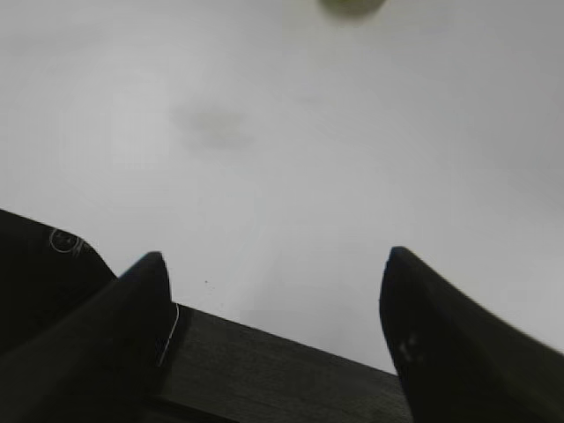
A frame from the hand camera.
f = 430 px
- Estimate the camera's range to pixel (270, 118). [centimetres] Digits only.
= 32.6
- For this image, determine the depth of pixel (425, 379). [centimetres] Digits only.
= 9.6
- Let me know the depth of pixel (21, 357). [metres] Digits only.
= 0.072
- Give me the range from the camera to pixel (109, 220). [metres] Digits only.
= 0.311
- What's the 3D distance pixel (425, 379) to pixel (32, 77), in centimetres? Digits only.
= 32.6
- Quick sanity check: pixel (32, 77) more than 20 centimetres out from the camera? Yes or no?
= Yes
